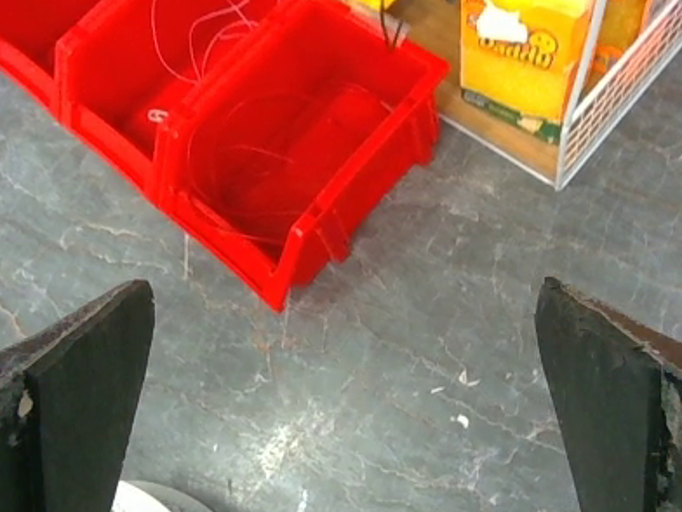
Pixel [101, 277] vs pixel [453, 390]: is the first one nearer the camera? No
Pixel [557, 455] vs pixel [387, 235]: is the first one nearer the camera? Yes
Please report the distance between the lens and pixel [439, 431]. Close to 0.406 m.
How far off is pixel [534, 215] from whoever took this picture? Roughly 0.443 m.
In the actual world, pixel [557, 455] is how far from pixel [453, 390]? Around 0.068 m, point to point.
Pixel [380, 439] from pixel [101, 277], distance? approx 0.232 m
